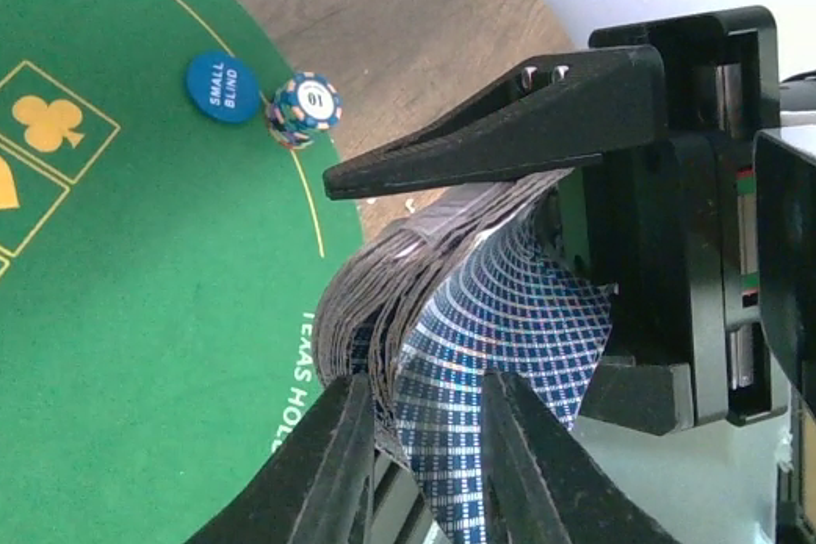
- claw tip to the blue disc at column 221, row 85 distance: 33 centimeters
